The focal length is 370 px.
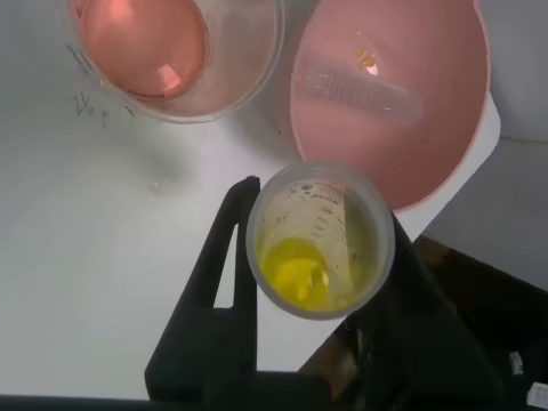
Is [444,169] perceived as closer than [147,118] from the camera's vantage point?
No

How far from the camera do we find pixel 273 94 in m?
0.264

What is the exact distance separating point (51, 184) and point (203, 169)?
0.307ft

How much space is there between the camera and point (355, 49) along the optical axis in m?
0.267

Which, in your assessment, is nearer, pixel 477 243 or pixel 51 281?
pixel 51 281

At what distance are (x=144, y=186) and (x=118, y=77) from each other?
69 millimetres

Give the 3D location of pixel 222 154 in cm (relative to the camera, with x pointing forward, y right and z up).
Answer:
(26.1, -3.6, 3.6)

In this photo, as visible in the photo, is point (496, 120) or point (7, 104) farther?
point (496, 120)

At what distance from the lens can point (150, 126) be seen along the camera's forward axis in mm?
236

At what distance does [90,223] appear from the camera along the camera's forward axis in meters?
0.238

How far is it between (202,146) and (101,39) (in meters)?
0.086

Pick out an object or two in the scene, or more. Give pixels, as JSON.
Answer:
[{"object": "yellow tube", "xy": [316, 238]}]

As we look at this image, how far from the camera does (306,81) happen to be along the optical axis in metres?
0.259

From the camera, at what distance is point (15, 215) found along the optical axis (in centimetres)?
21.9

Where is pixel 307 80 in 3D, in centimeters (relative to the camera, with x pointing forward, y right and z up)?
(25.9, 2.3, 8.7)

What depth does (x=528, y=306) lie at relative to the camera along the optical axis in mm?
770

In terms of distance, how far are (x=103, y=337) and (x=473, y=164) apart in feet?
1.211

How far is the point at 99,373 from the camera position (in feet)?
0.882
